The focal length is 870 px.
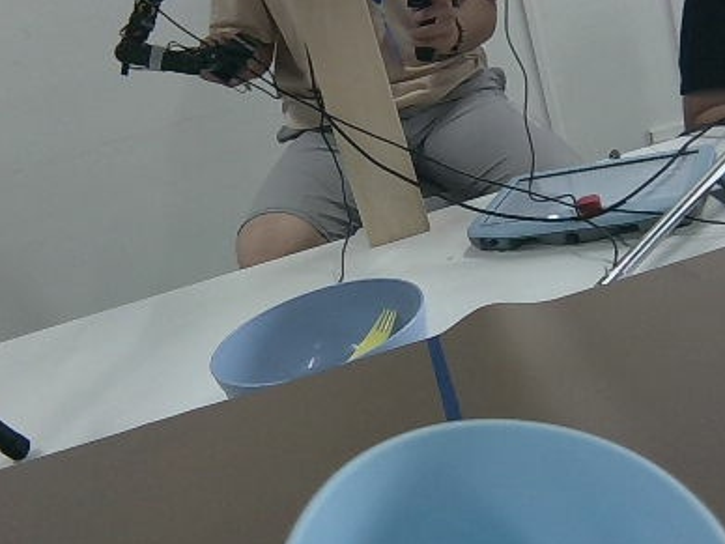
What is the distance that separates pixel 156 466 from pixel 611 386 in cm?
31.4

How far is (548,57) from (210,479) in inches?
84.21

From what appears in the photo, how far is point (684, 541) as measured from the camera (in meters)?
0.178

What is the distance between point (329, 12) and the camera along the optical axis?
116.4cm

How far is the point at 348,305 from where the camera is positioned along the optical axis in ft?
2.810

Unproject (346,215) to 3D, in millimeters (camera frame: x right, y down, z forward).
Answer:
(-26, -94, 1455)

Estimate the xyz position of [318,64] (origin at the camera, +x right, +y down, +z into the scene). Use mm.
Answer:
(-60, -284, 1187)

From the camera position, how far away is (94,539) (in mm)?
553

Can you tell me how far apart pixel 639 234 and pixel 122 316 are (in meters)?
0.762

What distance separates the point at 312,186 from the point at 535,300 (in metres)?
0.635

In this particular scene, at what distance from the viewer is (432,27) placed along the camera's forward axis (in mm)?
1359

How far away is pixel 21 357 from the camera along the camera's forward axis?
1285mm

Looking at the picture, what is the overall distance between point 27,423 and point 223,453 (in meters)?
0.531

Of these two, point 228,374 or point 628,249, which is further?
point 628,249

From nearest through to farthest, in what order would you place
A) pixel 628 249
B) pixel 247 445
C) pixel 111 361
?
pixel 247 445
pixel 628 249
pixel 111 361

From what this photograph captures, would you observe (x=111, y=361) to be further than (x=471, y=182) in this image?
No

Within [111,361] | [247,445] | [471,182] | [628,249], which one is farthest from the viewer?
[471,182]

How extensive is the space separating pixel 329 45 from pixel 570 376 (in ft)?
2.474

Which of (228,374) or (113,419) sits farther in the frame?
(113,419)

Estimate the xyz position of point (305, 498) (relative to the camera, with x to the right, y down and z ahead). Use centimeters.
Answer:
(-3.3, 13.2, 51.9)

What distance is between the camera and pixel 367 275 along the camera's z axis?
3.782ft

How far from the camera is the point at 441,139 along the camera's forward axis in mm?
1521

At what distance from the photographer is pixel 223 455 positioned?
599 millimetres
